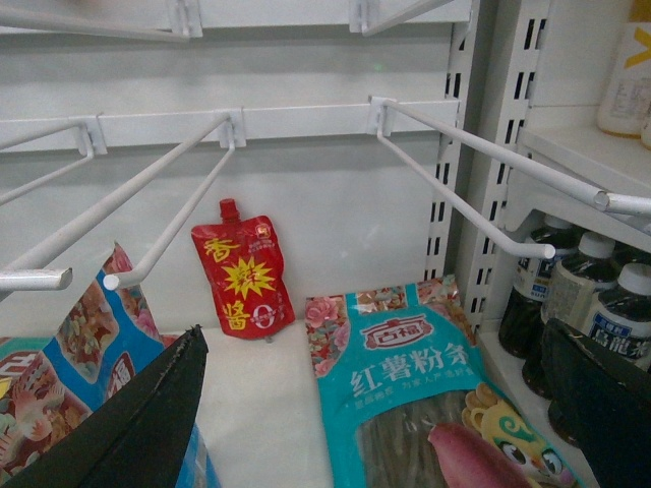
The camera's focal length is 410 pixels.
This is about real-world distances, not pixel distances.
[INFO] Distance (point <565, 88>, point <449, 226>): 7.8 inches.
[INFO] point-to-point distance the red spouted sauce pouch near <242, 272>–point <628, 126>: 16.8 inches.
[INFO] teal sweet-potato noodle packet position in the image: <417, 398>
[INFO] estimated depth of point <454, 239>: 21.9 inches.
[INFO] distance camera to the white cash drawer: Not in the image.
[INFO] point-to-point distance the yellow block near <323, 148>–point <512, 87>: No yellow block in view.
